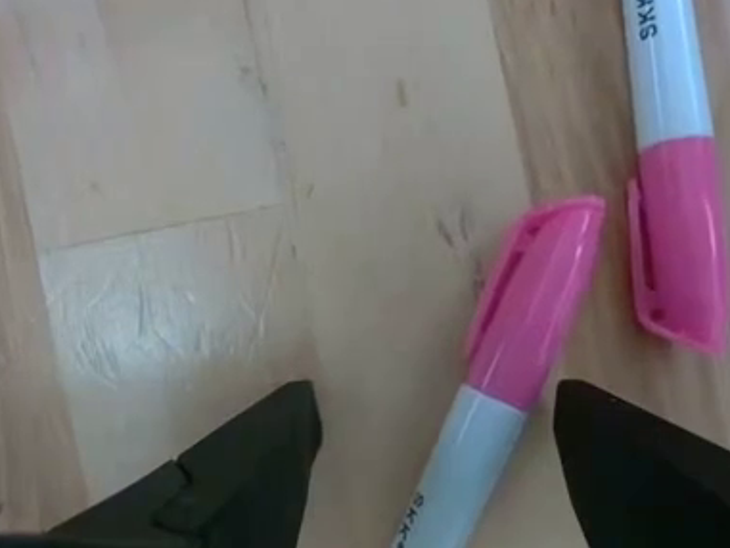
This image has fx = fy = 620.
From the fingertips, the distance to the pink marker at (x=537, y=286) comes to 1.1 inches.
